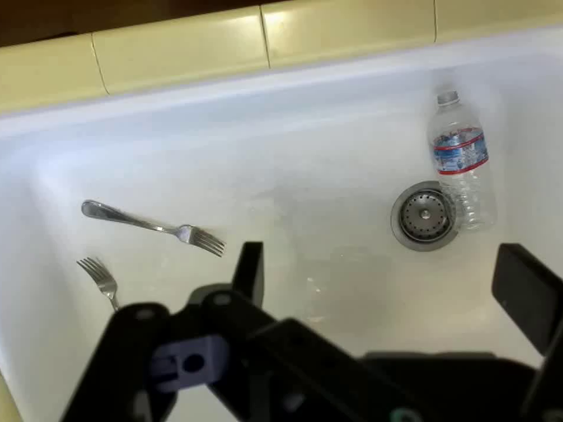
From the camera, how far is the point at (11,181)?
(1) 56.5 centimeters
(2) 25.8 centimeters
1
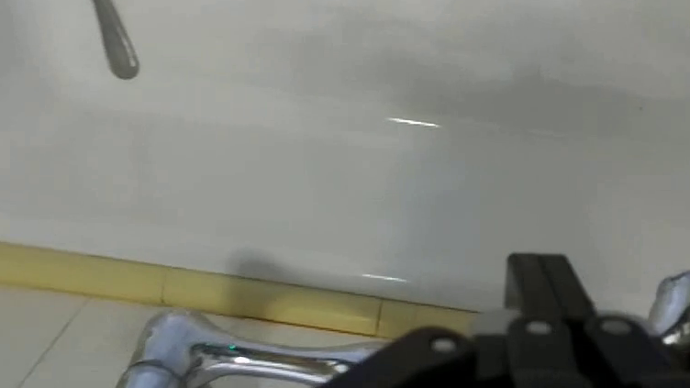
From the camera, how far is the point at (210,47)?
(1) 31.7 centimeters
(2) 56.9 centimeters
2
